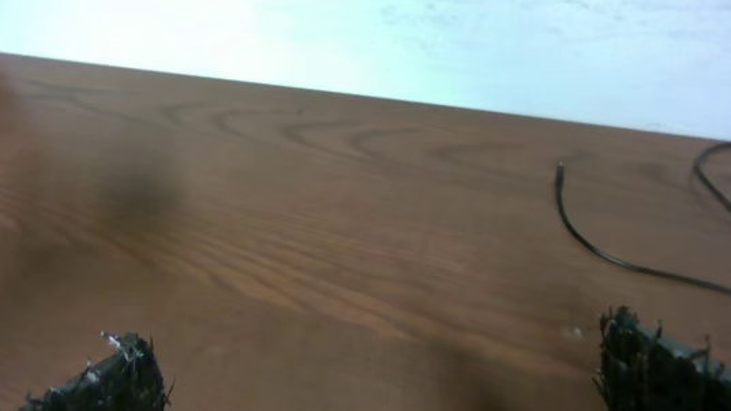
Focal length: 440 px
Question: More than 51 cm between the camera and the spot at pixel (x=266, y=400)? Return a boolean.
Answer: false

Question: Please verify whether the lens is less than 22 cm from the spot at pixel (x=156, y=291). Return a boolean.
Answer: false

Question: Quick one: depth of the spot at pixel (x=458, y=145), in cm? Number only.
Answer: 52.9

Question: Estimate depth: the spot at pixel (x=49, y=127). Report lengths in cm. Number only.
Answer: 62.5

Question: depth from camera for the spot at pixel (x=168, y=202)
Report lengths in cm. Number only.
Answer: 48.9

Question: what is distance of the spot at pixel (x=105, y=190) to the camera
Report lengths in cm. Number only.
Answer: 51.1

